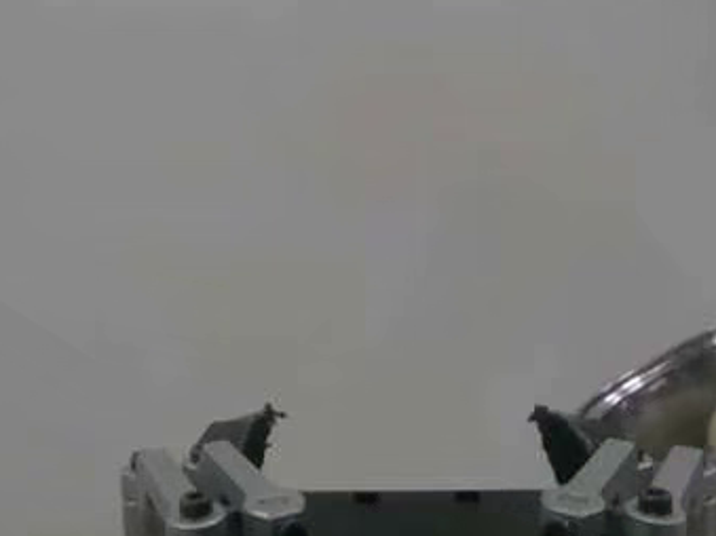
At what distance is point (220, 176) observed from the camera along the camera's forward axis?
0.672 metres

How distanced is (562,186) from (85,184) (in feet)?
1.523

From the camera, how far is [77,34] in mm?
674

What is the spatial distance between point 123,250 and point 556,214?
0.421m

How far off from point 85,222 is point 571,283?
47.0 cm

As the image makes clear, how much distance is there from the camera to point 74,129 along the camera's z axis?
2.188ft

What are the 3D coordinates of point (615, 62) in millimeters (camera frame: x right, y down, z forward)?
(265, -211, 712)

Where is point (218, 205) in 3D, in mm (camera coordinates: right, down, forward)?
(-133, -59, 669)

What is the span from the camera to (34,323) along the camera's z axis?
0.652 metres

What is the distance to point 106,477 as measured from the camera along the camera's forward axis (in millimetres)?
645

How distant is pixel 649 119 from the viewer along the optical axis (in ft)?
2.322

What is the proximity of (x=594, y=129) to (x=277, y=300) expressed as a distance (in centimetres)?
36.1

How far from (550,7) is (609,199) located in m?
0.207

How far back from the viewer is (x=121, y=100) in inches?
26.47

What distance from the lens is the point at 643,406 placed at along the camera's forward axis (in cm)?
45.0

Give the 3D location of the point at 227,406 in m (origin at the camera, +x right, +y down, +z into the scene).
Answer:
(-0.122, 0.129, 0.653)

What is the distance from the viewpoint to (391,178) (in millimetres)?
683

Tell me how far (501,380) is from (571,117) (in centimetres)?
27.5
